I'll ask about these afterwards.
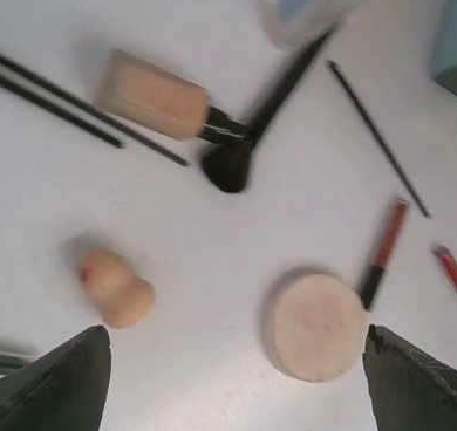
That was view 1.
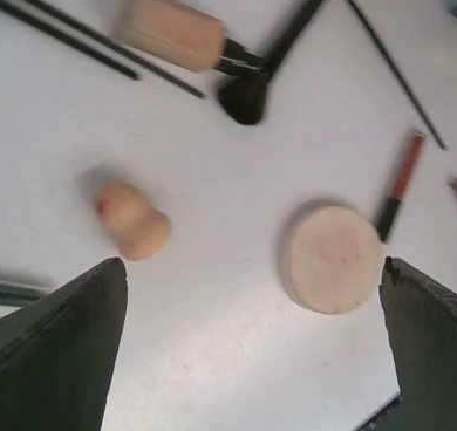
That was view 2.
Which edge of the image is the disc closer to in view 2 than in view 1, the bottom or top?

top

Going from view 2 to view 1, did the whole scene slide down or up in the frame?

down

